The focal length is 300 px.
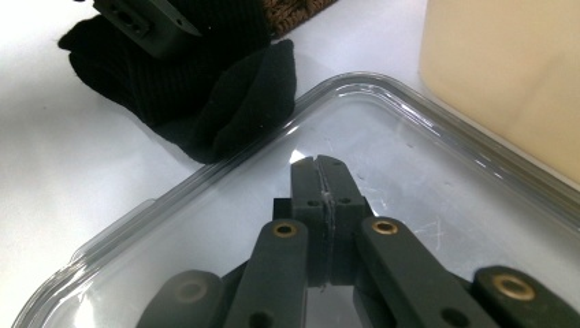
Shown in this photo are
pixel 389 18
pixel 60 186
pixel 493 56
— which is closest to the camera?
pixel 493 56

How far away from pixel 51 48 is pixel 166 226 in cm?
20.5

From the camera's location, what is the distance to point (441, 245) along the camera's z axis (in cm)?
10.9

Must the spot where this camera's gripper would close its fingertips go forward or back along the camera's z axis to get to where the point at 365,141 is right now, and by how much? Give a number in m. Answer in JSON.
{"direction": "forward", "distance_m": 0.024}

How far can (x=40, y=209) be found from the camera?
0.151 m

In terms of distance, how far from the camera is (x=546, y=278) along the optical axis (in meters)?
0.098

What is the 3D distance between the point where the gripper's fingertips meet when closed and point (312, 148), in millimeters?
31

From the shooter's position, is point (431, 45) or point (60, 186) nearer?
point (431, 45)

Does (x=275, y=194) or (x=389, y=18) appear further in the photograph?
(x=389, y=18)

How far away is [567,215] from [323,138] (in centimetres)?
9.5

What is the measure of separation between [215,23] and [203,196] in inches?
3.14

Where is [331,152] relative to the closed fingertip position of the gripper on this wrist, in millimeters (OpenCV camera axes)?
(10, -12, 24)

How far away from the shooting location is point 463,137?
0.127 m

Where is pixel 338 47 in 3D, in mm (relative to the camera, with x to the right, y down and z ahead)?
(29, -68, 174)

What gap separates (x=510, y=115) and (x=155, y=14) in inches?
5.78

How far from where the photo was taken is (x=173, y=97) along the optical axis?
0.149m

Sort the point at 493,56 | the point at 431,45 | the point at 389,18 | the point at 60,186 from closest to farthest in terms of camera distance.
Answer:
the point at 493,56
the point at 431,45
the point at 60,186
the point at 389,18

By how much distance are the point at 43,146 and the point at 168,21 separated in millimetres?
120

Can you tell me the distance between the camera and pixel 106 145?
166mm

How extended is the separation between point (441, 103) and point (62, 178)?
0.199 meters

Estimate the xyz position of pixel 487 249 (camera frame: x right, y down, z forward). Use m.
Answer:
(0.071, 0.031, 0.106)

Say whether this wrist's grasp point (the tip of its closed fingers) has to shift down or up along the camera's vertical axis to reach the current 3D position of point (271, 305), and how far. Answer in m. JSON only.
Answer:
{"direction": "down", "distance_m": 0.017}

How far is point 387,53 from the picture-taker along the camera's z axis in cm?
16.4

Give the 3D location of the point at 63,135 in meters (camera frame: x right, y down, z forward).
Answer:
(-0.136, -0.017, 0.177)

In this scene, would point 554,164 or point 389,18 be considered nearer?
point 554,164

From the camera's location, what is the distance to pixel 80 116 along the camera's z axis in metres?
0.184

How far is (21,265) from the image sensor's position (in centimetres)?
13.5
